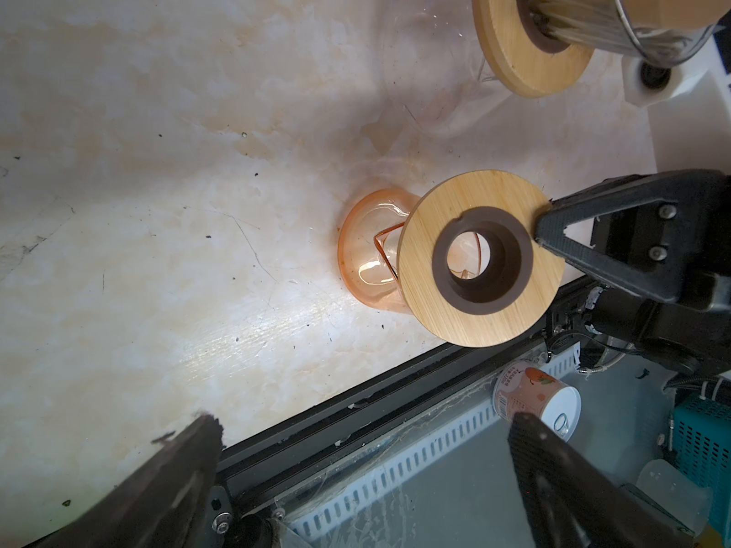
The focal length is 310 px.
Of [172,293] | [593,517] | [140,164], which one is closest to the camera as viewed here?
[593,517]

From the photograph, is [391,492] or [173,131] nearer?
[173,131]

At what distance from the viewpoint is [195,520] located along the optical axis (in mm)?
86

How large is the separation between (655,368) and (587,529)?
737 mm

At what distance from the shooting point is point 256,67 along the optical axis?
0.724 feet

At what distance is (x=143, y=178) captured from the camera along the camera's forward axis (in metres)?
0.205

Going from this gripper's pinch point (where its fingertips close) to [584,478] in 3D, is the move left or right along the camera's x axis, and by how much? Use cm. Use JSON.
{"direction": "right", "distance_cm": 5.0}

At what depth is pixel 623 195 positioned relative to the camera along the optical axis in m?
0.162

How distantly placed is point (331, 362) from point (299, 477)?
108 mm

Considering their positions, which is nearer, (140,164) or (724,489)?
(140,164)

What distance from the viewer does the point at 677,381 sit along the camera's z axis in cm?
61.7

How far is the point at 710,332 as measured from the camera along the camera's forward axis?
32.2cm

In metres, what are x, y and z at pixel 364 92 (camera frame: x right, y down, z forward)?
(0.000, -0.147, 0.259)

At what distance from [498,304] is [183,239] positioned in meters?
0.221

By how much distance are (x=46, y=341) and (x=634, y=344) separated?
23.13 inches

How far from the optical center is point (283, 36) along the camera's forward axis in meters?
0.224

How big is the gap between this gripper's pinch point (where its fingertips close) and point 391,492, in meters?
0.317

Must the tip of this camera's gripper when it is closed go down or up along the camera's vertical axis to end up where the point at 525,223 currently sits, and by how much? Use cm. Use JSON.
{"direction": "up", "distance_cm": 7.5}

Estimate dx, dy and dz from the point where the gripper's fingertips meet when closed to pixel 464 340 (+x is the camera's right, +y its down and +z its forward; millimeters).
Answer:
(62, -9, 95)

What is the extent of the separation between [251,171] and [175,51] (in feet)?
0.276

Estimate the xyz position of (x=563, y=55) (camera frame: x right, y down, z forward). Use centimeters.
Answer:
(12.2, -12.6, 18.4)

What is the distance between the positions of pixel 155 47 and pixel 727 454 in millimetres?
1003

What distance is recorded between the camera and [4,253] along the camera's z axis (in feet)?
0.602

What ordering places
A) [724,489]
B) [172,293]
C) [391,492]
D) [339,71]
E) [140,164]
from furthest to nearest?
1. [724,489]
2. [391,492]
3. [339,71]
4. [172,293]
5. [140,164]

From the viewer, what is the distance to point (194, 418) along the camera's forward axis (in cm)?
25.1

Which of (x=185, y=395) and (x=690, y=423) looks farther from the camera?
(x=690, y=423)

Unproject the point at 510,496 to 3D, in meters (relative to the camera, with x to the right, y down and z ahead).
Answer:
(0.210, 0.300, 0.457)
